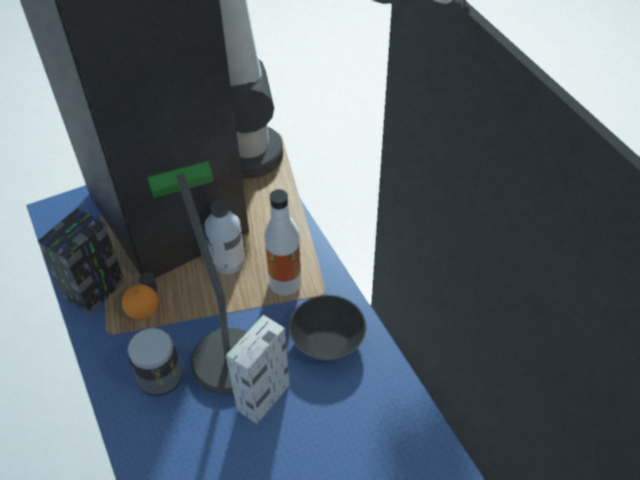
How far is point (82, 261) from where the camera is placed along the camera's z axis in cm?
126.0

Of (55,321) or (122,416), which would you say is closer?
(122,416)

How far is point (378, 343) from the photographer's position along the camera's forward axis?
129.9 cm

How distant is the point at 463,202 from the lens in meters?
1.62

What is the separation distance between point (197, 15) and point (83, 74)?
181mm

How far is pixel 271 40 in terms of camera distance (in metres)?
3.46

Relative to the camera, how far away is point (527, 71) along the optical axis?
1250 millimetres

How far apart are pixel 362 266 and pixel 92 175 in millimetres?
1380

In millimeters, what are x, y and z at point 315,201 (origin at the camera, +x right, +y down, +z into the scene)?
(-17, -143, 2803)

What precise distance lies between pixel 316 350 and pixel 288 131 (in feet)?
6.17

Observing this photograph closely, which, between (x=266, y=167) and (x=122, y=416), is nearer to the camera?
(x=122, y=416)

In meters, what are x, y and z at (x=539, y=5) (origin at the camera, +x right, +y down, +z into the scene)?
(1.053, -1.125, 3.610)

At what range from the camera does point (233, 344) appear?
1280 mm

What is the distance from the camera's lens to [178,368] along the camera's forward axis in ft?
4.02

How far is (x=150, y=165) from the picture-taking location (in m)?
1.21

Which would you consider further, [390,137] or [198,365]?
[390,137]

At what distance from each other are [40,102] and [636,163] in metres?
2.70

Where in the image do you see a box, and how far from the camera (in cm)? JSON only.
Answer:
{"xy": [259, 368], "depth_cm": 110.8}
